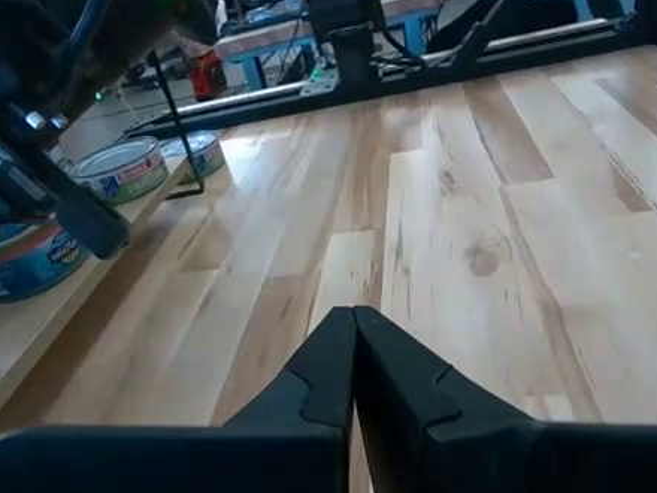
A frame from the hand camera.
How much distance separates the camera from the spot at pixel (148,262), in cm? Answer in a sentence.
The z-distance from the camera to the spot at pixel (148,262) is 42.1 cm.

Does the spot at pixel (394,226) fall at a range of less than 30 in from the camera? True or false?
true

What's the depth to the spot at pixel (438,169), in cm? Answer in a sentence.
From where the picture was taken, the spot at pixel (438,169) is about 44.2 cm away.

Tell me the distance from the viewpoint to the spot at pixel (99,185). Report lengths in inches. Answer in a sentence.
Relative to the camera, the spot at pixel (99,185) sits at a depth of 16.4 in.

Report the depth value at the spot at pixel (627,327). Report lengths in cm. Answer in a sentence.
From the lens, the spot at pixel (627,327) is about 24.6 cm away.

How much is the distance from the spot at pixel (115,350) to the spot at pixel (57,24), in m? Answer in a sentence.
A straight line from the spot at pixel (115,350) to the spot at pixel (57,24) would be 0.206 m long.

